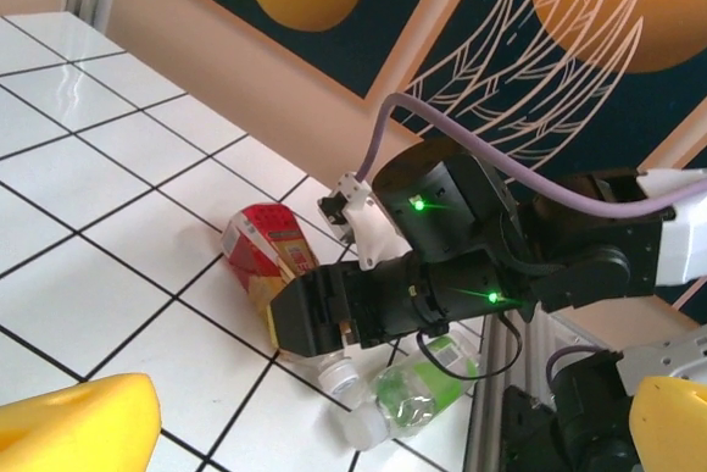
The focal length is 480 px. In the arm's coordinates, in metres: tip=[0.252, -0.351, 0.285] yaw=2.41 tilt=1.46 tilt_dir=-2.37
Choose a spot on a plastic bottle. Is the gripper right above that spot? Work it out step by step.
Plastic bottle: pixel (412, 390)
Going straight down, the gripper lands: below the picture
Error right in the picture ≈ 0.142 m
Error up in the picture ≈ 0.198 m
Picture right, in the arm's axes = (cos(yaw), sin(yaw)) = (cos(2.41), sin(2.41)) = (-0.744, 0.668)
Picture up, in the arm's axes = (-sin(yaw), cos(yaw)) = (-0.668, -0.744)
Move = error right · picture right + error up · picture up = 0.142 · (-0.744, 0.668) + 0.198 · (-0.668, -0.744) = (-0.238, -0.052) m
Goal = tip + move = (0.252, -0.351) + (-0.238, -0.052) = (0.014, -0.403) m
Distance to move = √((-0.238)² + (-0.052)²) = 0.244 m
Lined up (within 0.02 m)? 0.244 ≥ 0.02, so no
